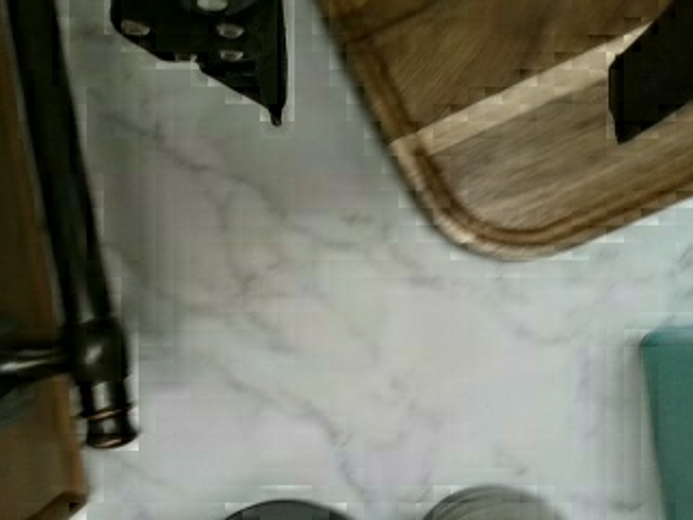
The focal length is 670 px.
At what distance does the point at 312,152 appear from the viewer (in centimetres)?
36.4

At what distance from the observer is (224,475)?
36.7 cm

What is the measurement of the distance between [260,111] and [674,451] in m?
0.275

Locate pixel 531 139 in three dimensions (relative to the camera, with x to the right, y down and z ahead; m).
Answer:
(0.095, -0.062, 0.350)

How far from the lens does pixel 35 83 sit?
0.283m

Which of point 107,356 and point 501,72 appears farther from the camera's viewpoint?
point 501,72

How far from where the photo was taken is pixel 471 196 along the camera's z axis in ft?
1.148

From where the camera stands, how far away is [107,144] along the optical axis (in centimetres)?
36.6

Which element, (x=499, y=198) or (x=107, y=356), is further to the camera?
(x=499, y=198)

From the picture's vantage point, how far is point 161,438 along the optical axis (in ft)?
1.205

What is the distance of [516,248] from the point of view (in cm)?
35.0

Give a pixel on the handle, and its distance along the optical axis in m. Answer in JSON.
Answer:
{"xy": [63, 204], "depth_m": 0.284}

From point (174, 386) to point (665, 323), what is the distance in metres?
0.266

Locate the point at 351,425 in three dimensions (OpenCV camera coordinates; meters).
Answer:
(0.003, 0.090, 0.366)

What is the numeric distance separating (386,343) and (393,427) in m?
0.046

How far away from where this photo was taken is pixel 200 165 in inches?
14.39

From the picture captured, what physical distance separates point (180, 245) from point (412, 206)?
129 millimetres

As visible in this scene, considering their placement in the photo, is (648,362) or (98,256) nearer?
(98,256)
